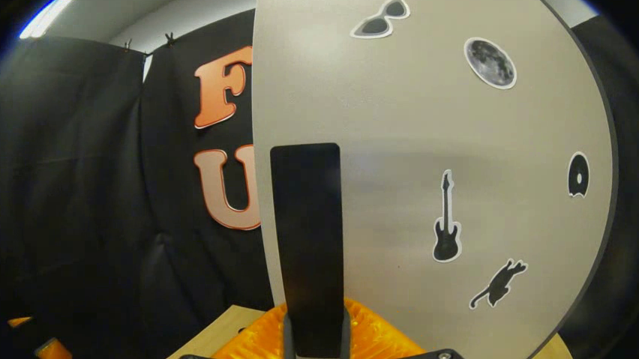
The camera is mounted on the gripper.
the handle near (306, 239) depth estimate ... 11.8 cm
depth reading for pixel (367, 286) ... 15.5 cm
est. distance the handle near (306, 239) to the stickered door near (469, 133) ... 13.3 cm
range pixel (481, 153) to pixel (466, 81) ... 6.0 cm
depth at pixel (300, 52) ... 15.1 cm
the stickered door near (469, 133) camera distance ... 13.9 cm
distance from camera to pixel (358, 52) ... 14.6 cm
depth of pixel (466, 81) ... 13.6 cm
